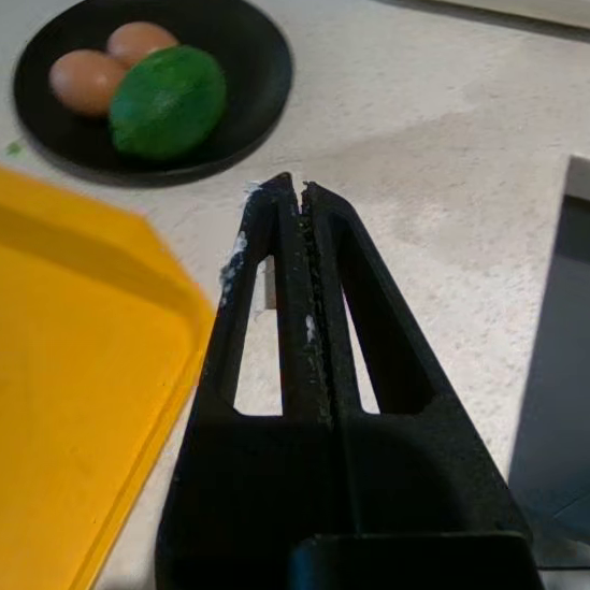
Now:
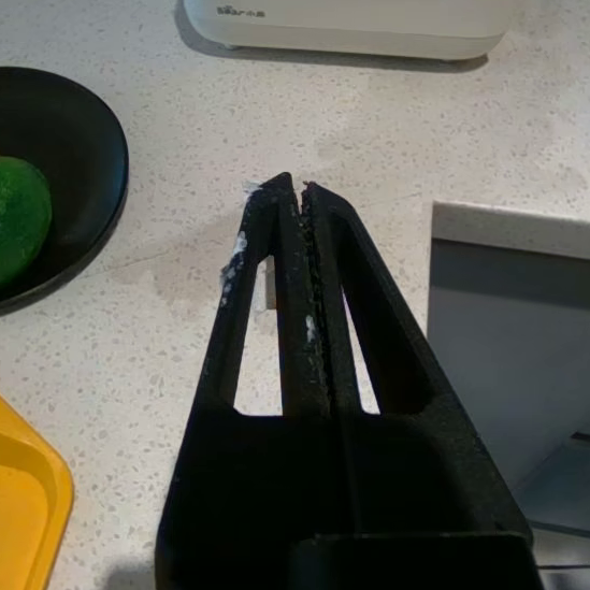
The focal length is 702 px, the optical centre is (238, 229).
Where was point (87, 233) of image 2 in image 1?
[250, 129]
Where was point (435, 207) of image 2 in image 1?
[572, 160]
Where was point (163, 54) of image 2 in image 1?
out of view
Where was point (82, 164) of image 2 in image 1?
[249, 74]
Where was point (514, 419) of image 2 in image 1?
out of view
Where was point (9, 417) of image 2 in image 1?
[171, 260]
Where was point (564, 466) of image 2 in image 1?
out of view
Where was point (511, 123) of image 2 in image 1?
out of view
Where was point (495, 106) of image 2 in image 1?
out of view
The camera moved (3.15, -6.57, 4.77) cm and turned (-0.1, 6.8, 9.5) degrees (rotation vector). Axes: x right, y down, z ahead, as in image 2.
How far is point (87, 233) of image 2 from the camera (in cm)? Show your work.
Match in image 1: (250, 129)
Lens distortion: small
Corrected for the turn = (250, 129) rotated by (0.1, -6.8, -9.5) degrees = (150, 133)
Disparity in y = 133 − 233 = -100 px
Pixels from centre = 133 − 229 = -96 px
Depth = (focal length × move down − pixels from centre × move ahead) ÷ disparity = (702 × (-6.57) − (-96) × 4.77) ÷ (-100) = (-4612.14 − (-457.92)) ÷ (-100) = -4154.22 ÷ (-100) = 41.5 cm
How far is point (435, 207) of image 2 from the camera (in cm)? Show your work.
Match in image 1: (572, 160)
Lens distortion: small
Corrected for the turn = (572, 160) rotated by (0.1, -6.8, -9.5) degrees = (460, 117)
Disparity in y = 117 − 207 = -90 px
Pixels from centre = 117 − 229 = -112 px
Depth = (focal length × move down − pixels from centre × move ahead) ÷ disparity = (702 × (-6.57) − (-112) × 4.77) ÷ (-90) = (-4612.14 − (-534.24)) ÷ (-90) = -4077.9 ÷ (-90) = 45.3 cm
